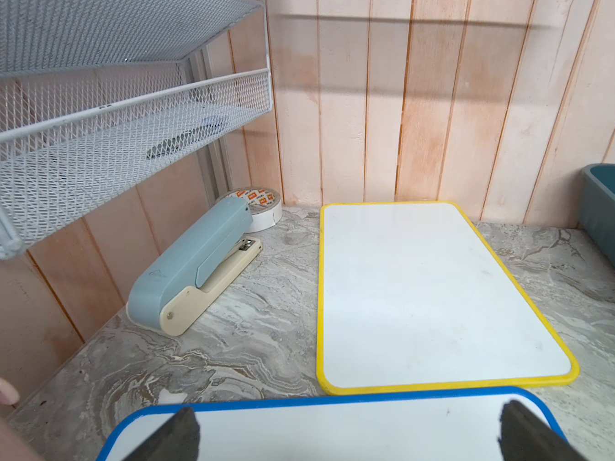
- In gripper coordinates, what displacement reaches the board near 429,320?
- 7.5 cm right / 10.4 cm down / 16.4 cm forward
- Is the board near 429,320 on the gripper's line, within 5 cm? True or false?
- False
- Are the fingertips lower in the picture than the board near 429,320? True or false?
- True
